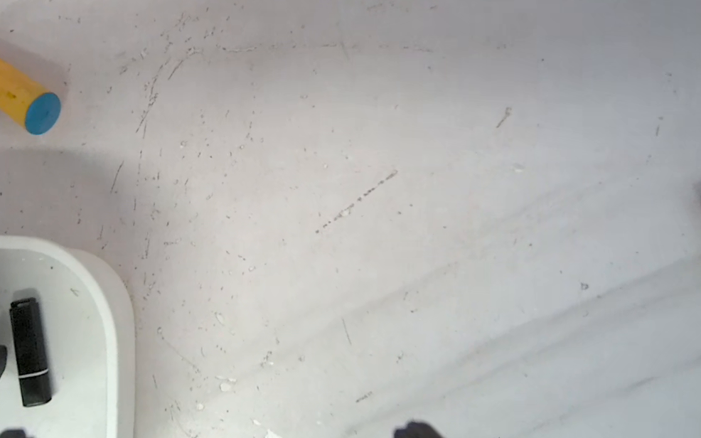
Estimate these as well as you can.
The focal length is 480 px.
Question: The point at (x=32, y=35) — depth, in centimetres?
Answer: Its depth is about 25.3 centimetres.

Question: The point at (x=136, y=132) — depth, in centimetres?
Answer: Roughly 26.3 centimetres from the viewpoint.

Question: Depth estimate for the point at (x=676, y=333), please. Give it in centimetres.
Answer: Its depth is about 30.0 centimetres.

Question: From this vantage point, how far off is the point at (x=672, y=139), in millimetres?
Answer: Roughly 300 millimetres.

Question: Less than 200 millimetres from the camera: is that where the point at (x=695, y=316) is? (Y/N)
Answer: N

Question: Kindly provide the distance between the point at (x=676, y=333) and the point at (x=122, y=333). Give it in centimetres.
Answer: approx 27.6 centimetres

